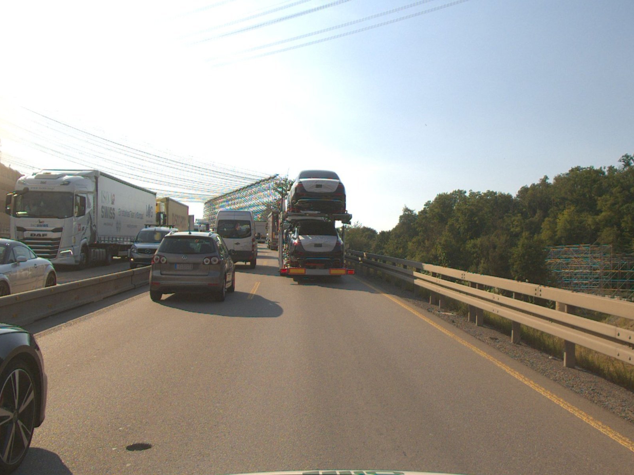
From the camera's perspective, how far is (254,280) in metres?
22.4

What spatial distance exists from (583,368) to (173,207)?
43761 mm

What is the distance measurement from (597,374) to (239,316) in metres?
6.71

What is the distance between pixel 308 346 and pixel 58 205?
67.7 ft

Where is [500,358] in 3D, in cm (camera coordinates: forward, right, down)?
(837, 240, 150)

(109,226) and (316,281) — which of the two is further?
(109,226)

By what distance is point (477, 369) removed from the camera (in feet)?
25.0

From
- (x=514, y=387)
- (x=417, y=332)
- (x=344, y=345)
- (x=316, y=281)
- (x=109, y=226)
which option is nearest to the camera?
(x=514, y=387)

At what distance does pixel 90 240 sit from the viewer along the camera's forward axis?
26.6m

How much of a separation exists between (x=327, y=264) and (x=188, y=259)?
29.1ft

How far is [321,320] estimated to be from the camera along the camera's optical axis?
39.1 feet

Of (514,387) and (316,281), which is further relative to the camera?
(316,281)

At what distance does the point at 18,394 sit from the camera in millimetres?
4116

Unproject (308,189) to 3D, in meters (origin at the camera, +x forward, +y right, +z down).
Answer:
(20.98, -0.29, -1.50)

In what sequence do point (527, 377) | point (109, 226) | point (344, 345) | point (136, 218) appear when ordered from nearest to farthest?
point (527, 377), point (344, 345), point (109, 226), point (136, 218)

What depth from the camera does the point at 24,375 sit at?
4153 millimetres

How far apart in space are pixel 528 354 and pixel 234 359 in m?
4.00

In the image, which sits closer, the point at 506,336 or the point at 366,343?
the point at 366,343

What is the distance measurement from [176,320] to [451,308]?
21.0 ft

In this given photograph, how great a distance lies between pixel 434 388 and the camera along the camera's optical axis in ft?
21.8

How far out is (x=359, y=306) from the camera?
568 inches

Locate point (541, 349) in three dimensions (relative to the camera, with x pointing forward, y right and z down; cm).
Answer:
(954, 334, 160)

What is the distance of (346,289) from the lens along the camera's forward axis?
19.2 meters
